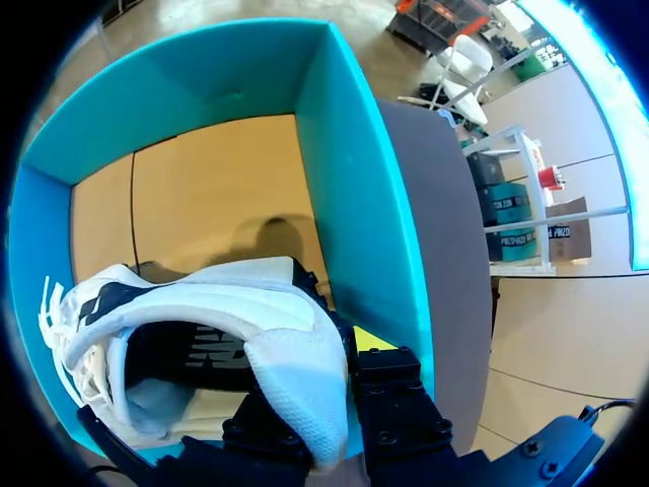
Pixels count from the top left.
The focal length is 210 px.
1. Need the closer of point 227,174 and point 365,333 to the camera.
point 365,333
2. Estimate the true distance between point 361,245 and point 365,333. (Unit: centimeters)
6.0 centimetres
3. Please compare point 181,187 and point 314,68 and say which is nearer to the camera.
point 314,68
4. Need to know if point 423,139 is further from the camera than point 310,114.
yes
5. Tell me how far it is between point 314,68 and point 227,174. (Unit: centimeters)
13.6 centimetres
